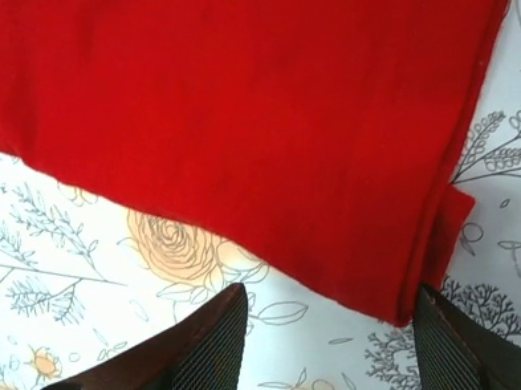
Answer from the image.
[request] Should the hand be moved left or right to match up with the red cloth at pixel (255, 73)?
[reply] To line up with the red cloth at pixel (255, 73), the gripper must shift left.
[request] What is the depth gap between the gripper fingertips and the red cloth at pixel (255, 73), along the approach direction only?
[reply] Counting only the direction the gripper points, the red cloth at pixel (255, 73) is ahead of the jaw tips by 0.05 m.
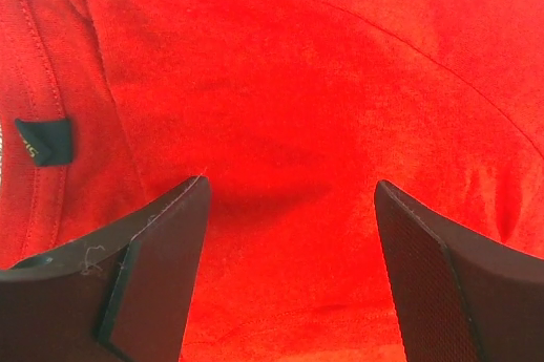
[request] Should the hand be moved left or right to match up with the small black label at pixel (46, 140)?
[reply] To line up with the small black label at pixel (46, 140), the gripper must shift left.
[request] What is the depth gap between the gripper fingertips and the red cloth at pixel (294, 43), along the approach direction only?
[reply] Counting only the direction the gripper points, the red cloth at pixel (294, 43) is ahead of the jaw tips by 0.04 m.
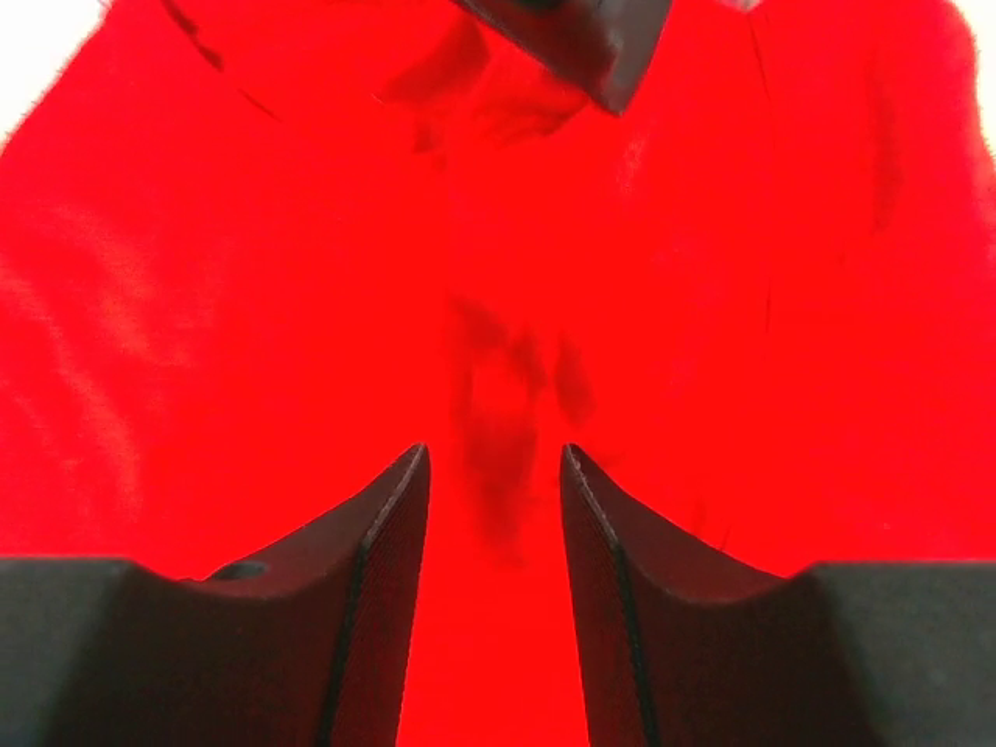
[request] Should the hand be moved left or right to match up with the red cloth at pixel (316, 256)?
[reply] To line up with the red cloth at pixel (316, 256), the gripper must shift left.
[request] What is the depth gap between the gripper fingertips and the red cloth at pixel (316, 256), along the approach direction only?
[reply] Counting only the direction the gripper points, the red cloth at pixel (316, 256) is ahead of the jaw tips by 0.06 m.
